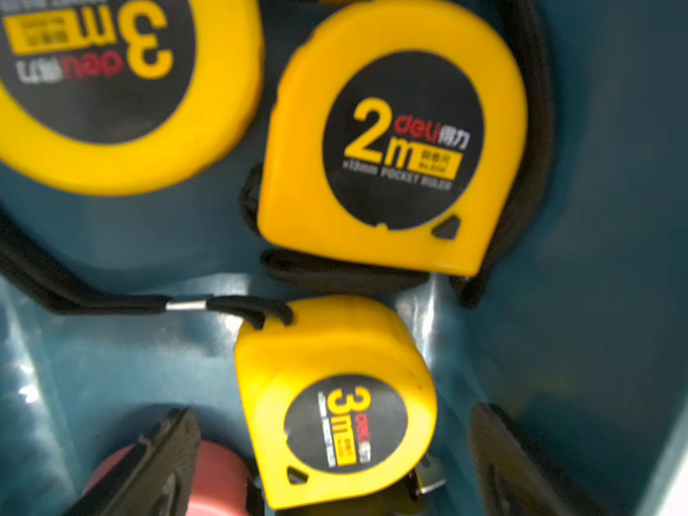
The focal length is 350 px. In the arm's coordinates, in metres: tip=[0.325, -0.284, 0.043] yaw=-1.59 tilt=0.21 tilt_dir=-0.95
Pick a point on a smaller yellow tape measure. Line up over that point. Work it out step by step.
Smaller yellow tape measure: at (339, 397)
Spot straight below the gripper: (320, 418)
Offset right in the image ≈ 0.004 m
Offset up in the image ≈ 0.012 m
Image right, in the arm's axes = (cos(yaw), sin(yaw)) = (cos(-1.59), sin(-1.59)) = (-0.019, -1.000)
Image up, in the arm's axes = (-sin(yaw), cos(yaw)) = (1.000, -0.019)
Move = offset right × image right + offset up × image up = 0.004 × (-0.019, -1.000) + 0.012 × (1.000, -0.019) = (0.012, -0.004) m
Target = tip + move = (0.325, -0.284) + (0.012, -0.004) = (0.337, -0.288) m
Distance to move = √(0.012² + (-0.004)²) = 0.013 m
Lined up to begin with (within 0.02 m)? 0.013 < 0.02, so yes
